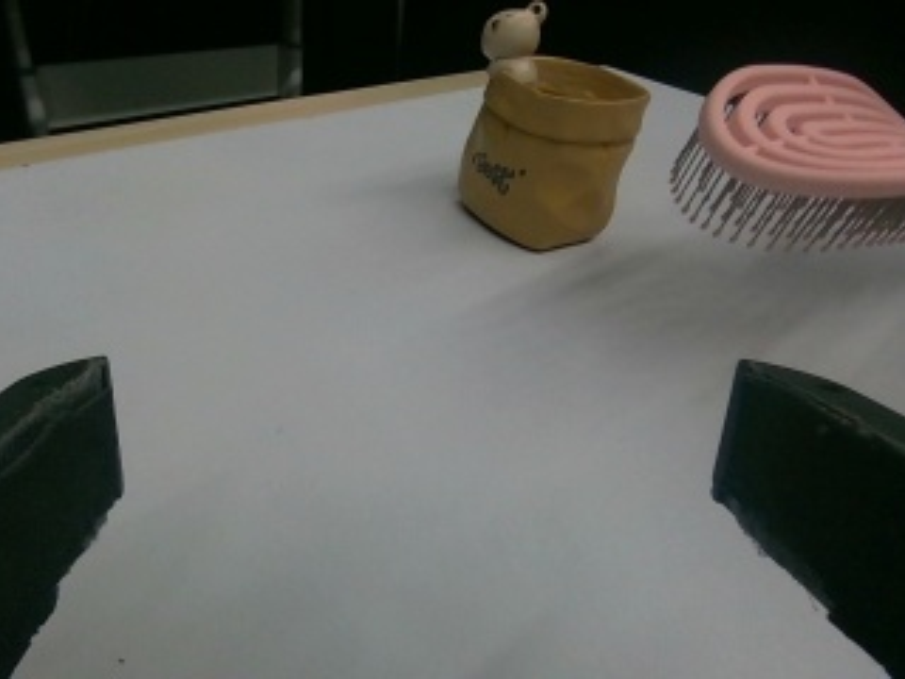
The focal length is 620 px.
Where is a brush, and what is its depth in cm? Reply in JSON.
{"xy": [804, 171], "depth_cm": 19.3}
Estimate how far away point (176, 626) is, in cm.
15.3
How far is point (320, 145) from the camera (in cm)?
41.0
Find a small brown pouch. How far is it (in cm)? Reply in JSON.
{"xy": [555, 128], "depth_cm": 27.9}
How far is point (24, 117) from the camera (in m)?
1.42
